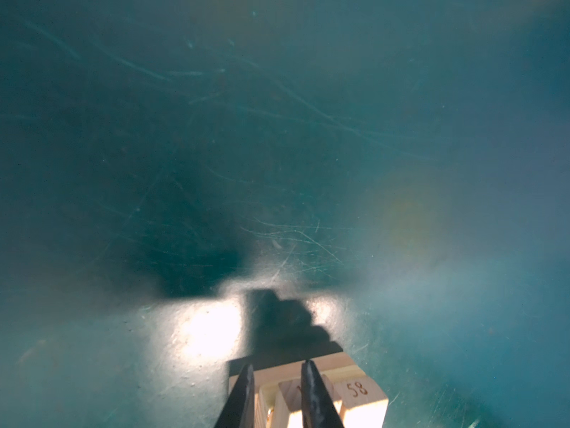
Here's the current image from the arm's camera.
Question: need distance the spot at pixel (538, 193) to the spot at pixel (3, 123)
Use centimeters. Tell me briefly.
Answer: I get 30.5 centimeters.

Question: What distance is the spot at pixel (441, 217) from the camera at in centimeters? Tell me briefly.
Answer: 15.8 centimeters or so.

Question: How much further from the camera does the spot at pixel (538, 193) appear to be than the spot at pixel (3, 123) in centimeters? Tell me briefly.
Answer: Close to 11.9 centimeters.

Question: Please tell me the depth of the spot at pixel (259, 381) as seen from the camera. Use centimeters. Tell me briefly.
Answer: The spot at pixel (259, 381) sits about 11.9 centimeters away.

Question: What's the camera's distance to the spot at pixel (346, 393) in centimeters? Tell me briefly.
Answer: The spot at pixel (346, 393) sits about 10.7 centimeters away.

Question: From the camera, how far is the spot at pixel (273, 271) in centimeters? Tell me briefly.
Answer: Roughly 11.9 centimeters.

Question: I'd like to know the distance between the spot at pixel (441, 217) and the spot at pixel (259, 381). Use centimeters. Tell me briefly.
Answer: ~14.4 centimeters

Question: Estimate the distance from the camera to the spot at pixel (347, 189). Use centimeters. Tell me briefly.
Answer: Its depth is about 12.6 centimeters.

